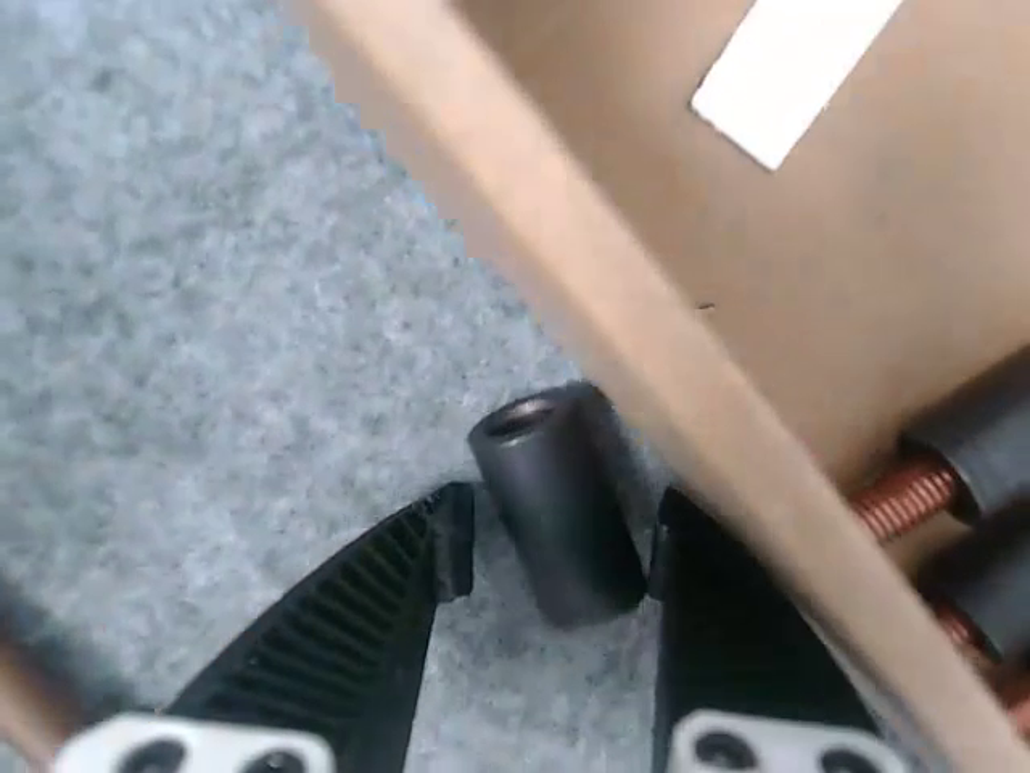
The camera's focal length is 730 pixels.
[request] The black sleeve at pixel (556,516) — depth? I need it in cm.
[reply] Around 11.1 cm.
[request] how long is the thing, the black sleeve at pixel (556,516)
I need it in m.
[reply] Around 0.037 m.
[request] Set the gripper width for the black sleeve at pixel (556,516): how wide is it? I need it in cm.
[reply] Around 1.9 cm.
